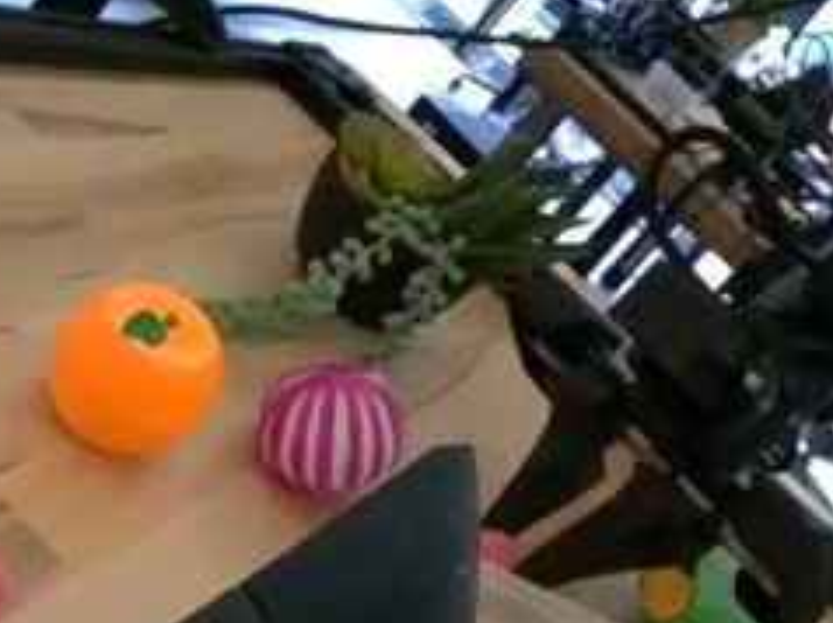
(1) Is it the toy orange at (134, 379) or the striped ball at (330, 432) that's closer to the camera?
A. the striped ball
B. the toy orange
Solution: B
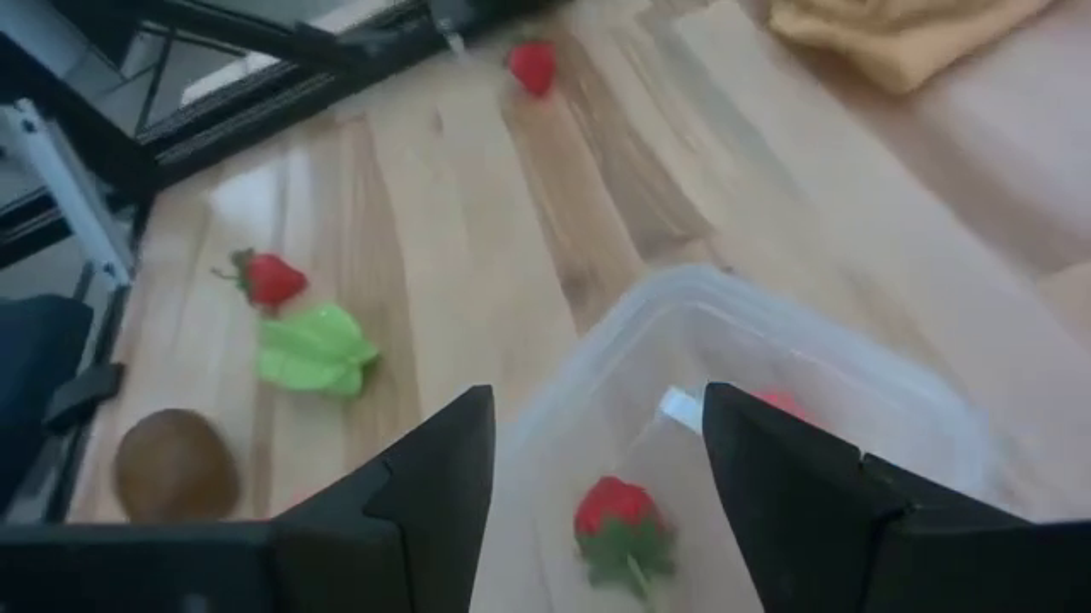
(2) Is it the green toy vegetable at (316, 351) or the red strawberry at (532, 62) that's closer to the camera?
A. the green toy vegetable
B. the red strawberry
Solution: A
